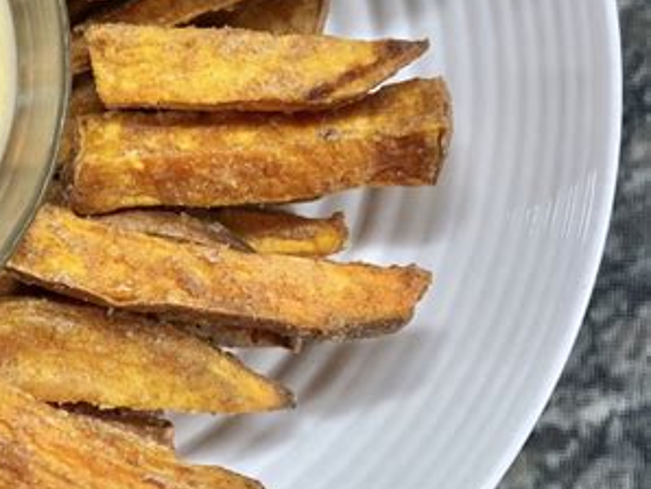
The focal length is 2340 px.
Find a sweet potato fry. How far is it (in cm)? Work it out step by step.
Pixel: (212, 280)
Opposite edges: (16, 254), (413, 306)
Size in the image = √((413 - 16)² + (306 - 254)²) = 400 px
True size ≈ 7.8 cm
Depth = focal length · true size / size in the image = 2340 · 7.8 / 400 = 45.6 cm
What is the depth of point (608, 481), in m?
0.537
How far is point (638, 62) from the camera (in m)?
0.542
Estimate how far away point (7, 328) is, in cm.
46.4
